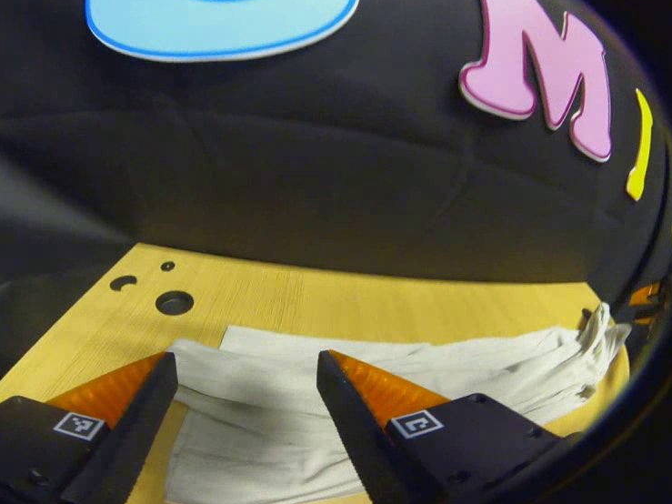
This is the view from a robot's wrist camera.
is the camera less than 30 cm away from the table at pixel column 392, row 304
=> no
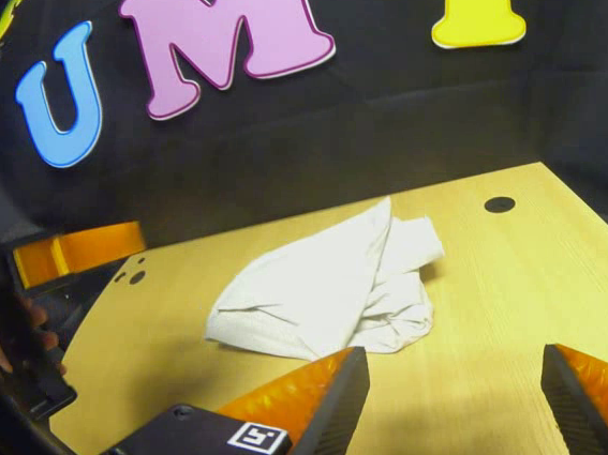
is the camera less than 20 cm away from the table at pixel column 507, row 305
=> no
